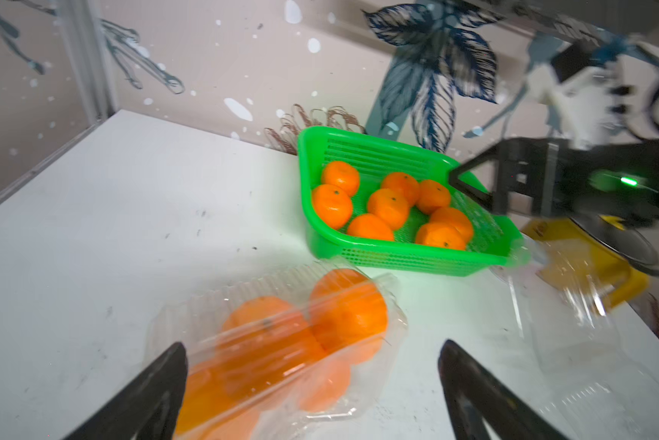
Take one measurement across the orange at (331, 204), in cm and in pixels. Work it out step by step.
True size: about 7.2 cm
Opposite edges: (315, 188), (347, 220)
Size in pixels = sqrt((347 - 315)^2 + (220 - 188)^2) = 45 px
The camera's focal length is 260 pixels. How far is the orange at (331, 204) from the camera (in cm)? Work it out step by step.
Depth = focal length * true size / size in pixels = 260 * 7.2 / 45 = 41.6 cm
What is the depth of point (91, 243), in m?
0.323
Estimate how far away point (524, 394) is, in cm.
34.3
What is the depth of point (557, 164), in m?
0.219
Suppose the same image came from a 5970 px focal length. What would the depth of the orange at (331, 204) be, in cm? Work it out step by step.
Depth = focal length * true size / size in pixels = 5970 * 7.2 / 45 = 955.2 cm
